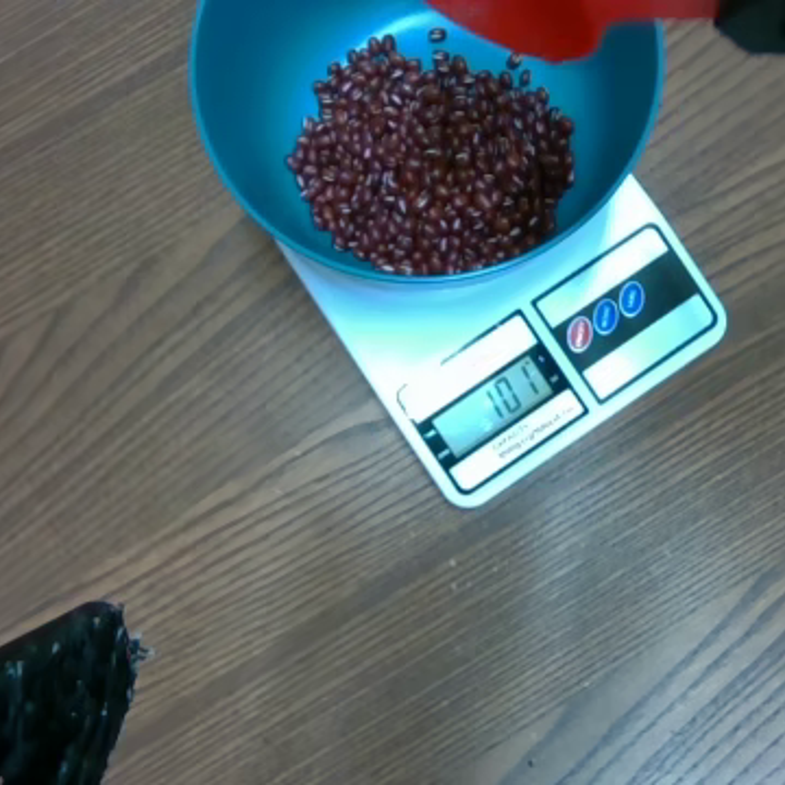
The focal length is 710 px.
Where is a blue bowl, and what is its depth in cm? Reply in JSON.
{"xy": [269, 42], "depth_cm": 28.5}
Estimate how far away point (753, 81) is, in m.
0.353
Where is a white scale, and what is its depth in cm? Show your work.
Position in the image: (506, 358)
Edges: (371, 383), (650, 200)
Size in the image = √((650 − 371)² + (383 − 200)²) = 334 px
Actual size ≈ 15.1 cm
Depth = focal length × actual size ÷ size in the image = 710 × 15.1 ÷ 334 = 32.1 cm
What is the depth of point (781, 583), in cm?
32.0
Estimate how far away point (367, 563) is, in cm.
32.3
